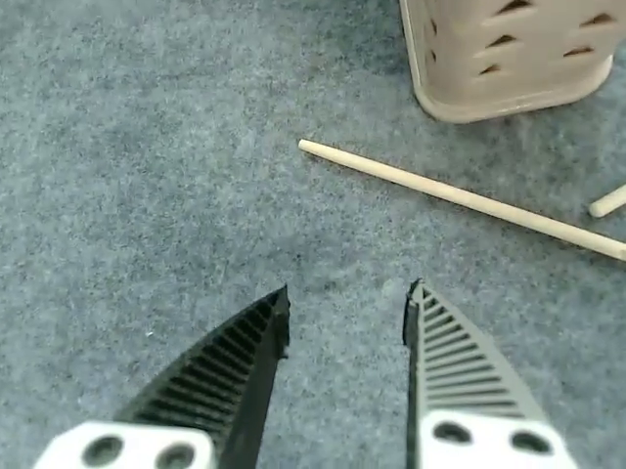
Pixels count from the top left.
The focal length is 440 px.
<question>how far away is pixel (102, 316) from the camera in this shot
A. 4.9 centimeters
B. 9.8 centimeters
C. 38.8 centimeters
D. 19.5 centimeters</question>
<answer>D.</answer>
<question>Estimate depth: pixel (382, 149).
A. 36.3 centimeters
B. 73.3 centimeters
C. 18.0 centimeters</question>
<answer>C.</answer>
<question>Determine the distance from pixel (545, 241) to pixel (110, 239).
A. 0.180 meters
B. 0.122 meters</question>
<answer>A.</answer>
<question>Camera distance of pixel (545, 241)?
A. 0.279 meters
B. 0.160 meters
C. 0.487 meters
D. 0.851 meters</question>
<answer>B.</answer>
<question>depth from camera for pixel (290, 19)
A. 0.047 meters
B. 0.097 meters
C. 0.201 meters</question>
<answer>C.</answer>
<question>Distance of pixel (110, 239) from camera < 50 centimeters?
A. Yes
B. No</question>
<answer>A.</answer>
